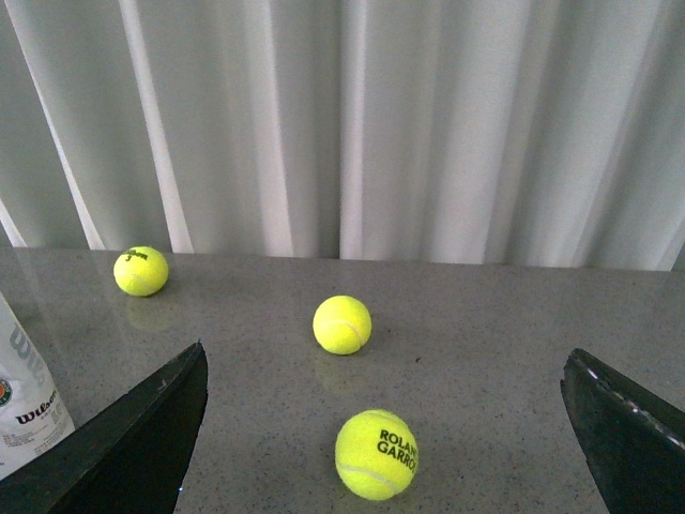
<question>The can near (21, 397) is the target. How far do I shift sideways and vertically to align? (in meters) No need to be exact.</question>
<answer>0.24 left; 0.17 down</answer>
<question>Forward distance along the approach axis, fingertips to the can near (21, 397)? (in meters) No need to be exact. Leave out the unit.</question>
<answer>0.14</answer>
